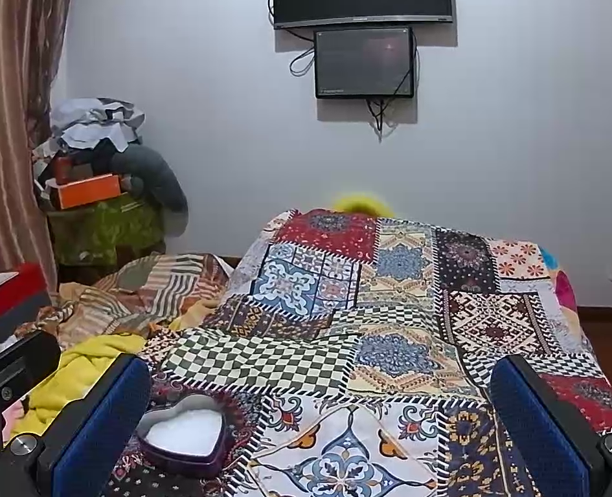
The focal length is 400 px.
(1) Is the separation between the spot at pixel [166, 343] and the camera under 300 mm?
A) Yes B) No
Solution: B
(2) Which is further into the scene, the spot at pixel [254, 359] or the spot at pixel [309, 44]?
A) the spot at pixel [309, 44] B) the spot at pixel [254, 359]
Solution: A
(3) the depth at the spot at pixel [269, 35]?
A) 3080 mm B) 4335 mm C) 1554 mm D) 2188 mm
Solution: C
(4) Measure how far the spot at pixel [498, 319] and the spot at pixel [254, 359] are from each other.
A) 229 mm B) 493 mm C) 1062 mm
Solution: B
